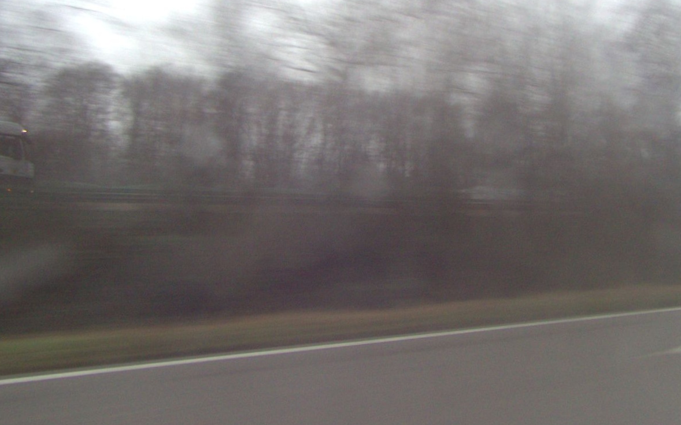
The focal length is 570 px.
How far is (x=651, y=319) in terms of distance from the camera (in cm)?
832

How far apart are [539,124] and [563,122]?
701mm

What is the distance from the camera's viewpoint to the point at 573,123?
17366mm

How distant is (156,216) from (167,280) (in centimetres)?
121

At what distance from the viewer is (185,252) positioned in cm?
1037

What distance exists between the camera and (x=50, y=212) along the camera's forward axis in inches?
374

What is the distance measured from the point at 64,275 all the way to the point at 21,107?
10.4 ft

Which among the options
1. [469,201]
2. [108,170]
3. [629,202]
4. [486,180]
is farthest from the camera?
[629,202]

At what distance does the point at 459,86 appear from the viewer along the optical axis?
48.1ft

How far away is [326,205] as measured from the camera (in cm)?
1237

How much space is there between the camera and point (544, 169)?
16010mm

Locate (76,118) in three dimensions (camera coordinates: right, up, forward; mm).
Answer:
(-5334, 1830, 11365)

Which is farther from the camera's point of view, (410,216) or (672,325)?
(410,216)

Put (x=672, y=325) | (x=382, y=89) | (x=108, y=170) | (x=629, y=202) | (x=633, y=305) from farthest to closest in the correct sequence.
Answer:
(x=629, y=202)
(x=382, y=89)
(x=108, y=170)
(x=633, y=305)
(x=672, y=325)

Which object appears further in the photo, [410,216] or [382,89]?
[382,89]

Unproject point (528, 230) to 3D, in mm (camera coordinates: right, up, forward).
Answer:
(4803, -447, 14710)

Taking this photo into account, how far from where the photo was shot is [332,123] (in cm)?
1389

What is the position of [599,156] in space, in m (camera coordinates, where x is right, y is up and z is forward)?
(7.99, 1.65, 17.85)

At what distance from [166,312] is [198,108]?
398cm

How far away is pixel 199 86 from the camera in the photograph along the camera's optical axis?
11751 mm

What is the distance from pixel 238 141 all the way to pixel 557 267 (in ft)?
28.6

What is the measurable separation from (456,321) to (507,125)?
8707 millimetres

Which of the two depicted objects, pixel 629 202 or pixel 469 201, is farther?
pixel 629 202
